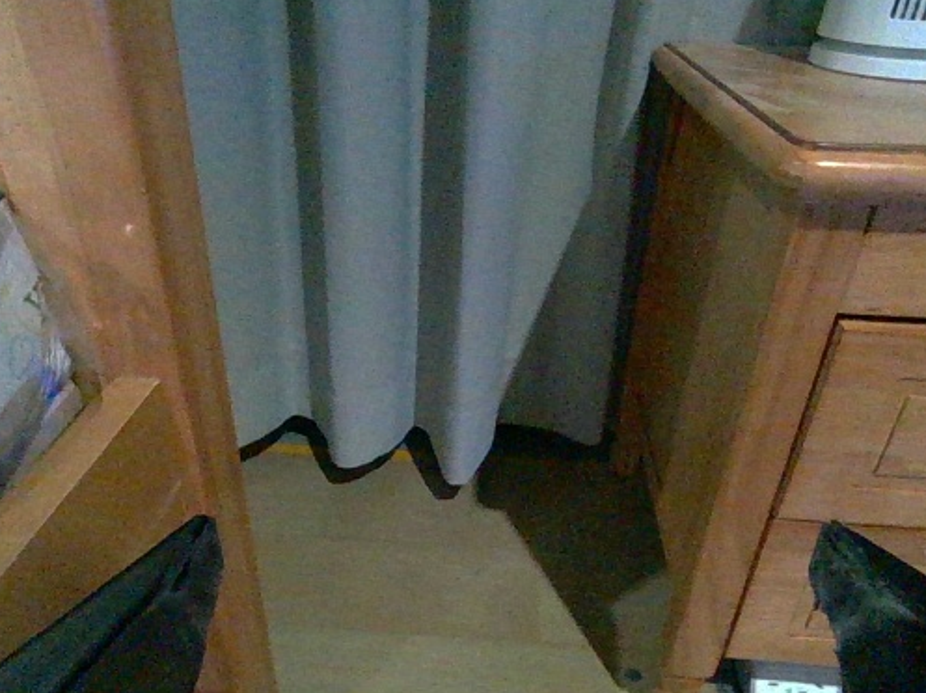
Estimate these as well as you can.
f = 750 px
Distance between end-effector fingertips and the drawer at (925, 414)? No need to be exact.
Measured at the fingertips, my distance to the drawer at (925, 414) is 424 mm.

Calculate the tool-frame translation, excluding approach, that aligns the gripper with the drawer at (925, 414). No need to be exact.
The alignment correction needed for the drawer at (925, 414) in the gripper frame is 270 mm to the right and 156 mm down.

